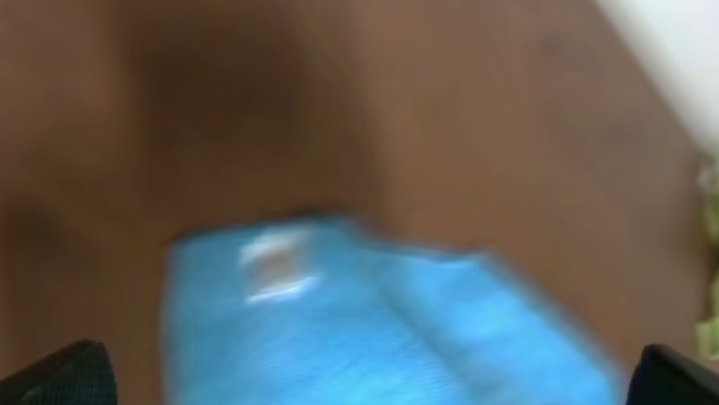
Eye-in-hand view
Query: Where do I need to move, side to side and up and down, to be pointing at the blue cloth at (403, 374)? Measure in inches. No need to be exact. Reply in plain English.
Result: Just 1 in right and 4 in down.
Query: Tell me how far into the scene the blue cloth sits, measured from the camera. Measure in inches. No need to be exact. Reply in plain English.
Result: Roughly 9 in from the viewpoint.
